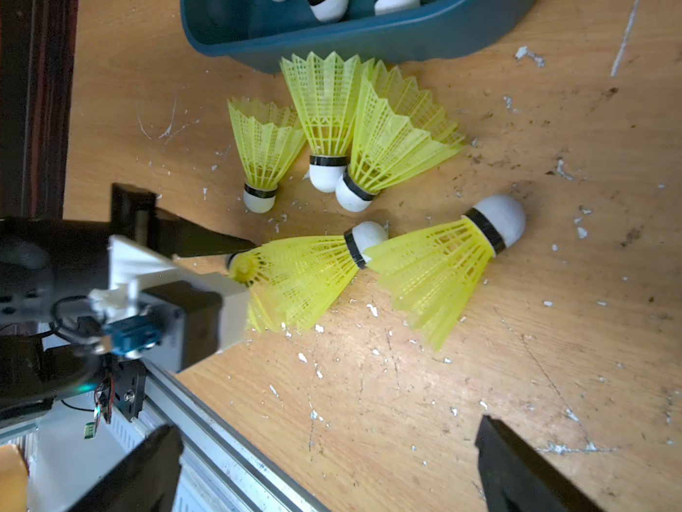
camera to the shuttlecock at 299,277 distance pls
Tell me briefly.
Answer:
Maybe 225 millimeters.
Before grasping the shuttlecock at 299,277, does the gripper need to go left? Return a boolean.
Answer:
true
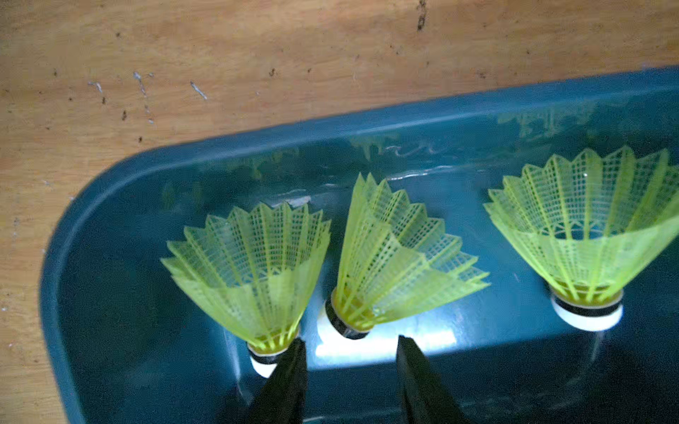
camera to the box at 110,330 distance pls
Tell me briefly.
Answer:
Maybe 79 millimeters.
Before grasping the box at 110,330, does the gripper need to go left? Return a boolean.
Answer:
true
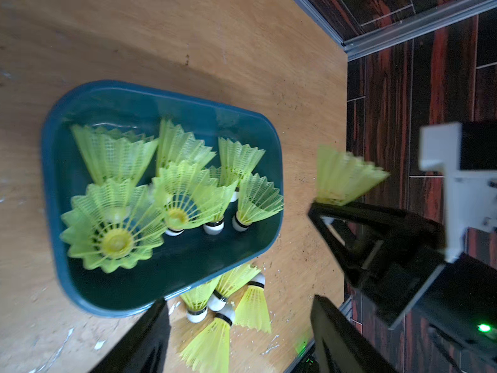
camera to the loose shuttlecocks at 216,336 distance pls
Tell me briefly.
Answer:
Maybe 274 millimeters.
Before grasping the loose shuttlecocks at 216,336, does the gripper need to go left? Return a boolean.
Answer:
true
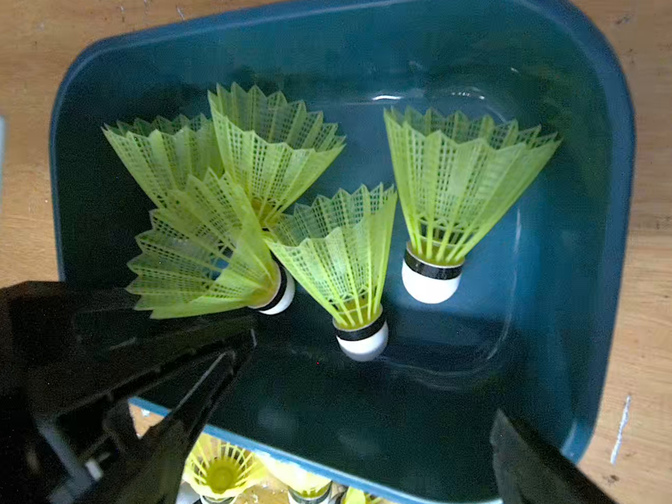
camera to the storage box at 601,254 distance pls
Tell me briefly.
Answer:
Maybe 95 millimeters.
Before grasping the tipped shuttlecock at 204,264, does the gripper need to go left? Return a boolean.
Answer:
true
